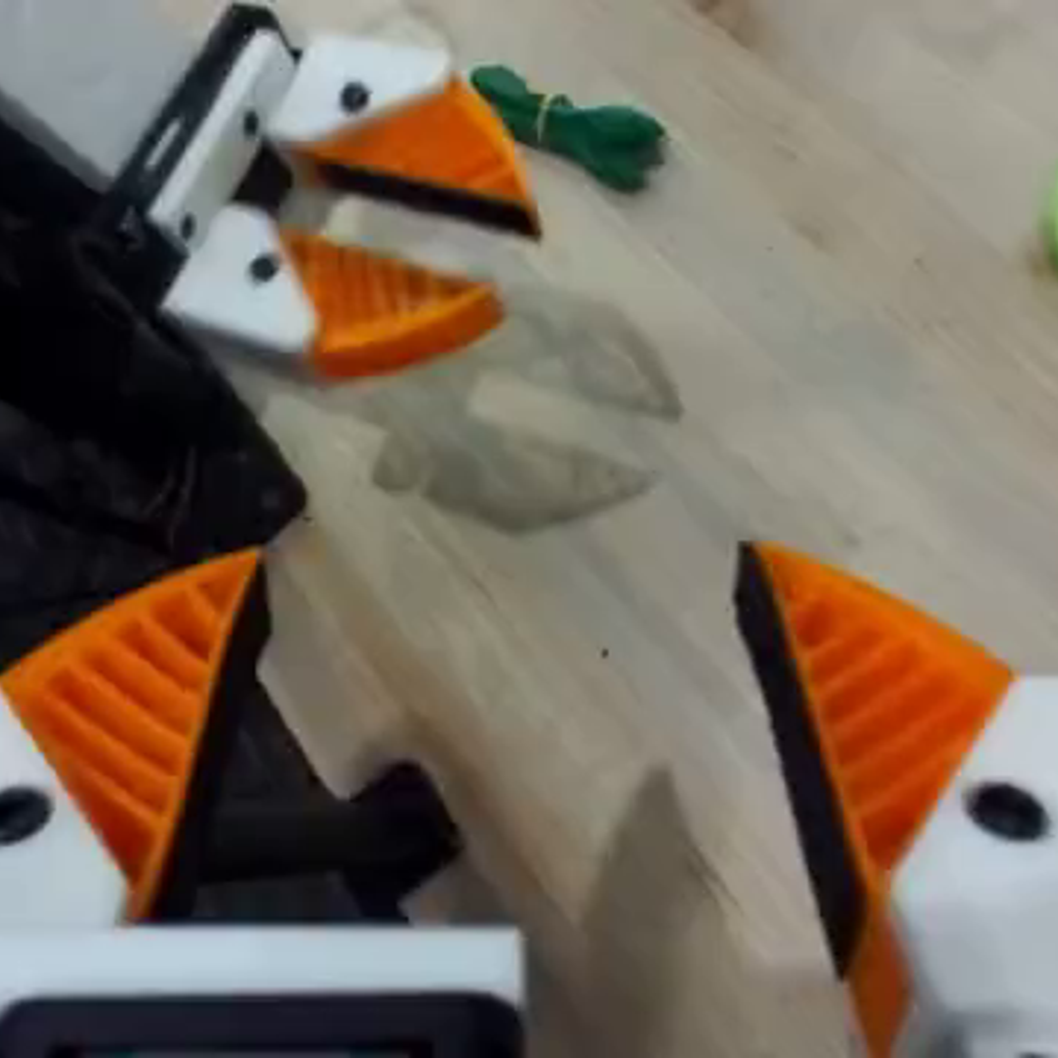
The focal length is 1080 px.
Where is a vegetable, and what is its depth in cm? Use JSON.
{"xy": [574, 124], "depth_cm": 48.7}
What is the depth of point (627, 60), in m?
0.510
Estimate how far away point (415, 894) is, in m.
0.449
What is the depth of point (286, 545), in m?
0.515
